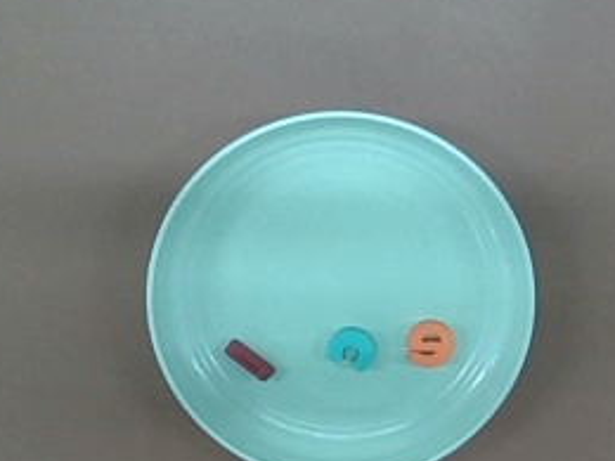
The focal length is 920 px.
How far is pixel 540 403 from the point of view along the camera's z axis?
49.6 centimetres

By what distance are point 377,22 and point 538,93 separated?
0.09 m

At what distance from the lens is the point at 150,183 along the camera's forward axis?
48.3 centimetres

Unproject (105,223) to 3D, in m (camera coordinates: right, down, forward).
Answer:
(-0.106, -0.003, 0.489)

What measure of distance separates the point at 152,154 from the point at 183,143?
1.7 centimetres

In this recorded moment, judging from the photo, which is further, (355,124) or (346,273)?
(346,273)

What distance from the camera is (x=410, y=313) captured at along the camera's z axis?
1.592 feet

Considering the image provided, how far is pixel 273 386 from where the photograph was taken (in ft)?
1.63

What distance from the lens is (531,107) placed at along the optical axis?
0.47 metres

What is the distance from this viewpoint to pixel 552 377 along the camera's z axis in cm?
49.3

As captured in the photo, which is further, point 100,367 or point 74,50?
point 100,367

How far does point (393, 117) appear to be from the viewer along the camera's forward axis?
47.1 cm

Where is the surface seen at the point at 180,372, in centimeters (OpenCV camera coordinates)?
(-6.6, 7.4, 47.8)

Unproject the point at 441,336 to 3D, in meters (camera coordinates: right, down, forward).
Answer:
(0.071, 0.057, 0.482)

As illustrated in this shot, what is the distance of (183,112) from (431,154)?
128mm

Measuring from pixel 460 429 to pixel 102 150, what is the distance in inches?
9.28

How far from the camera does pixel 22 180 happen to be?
19.14 inches

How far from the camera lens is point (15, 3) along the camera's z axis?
46.9 centimetres

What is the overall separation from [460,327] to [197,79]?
187 millimetres

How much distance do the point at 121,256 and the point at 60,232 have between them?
3.4 cm
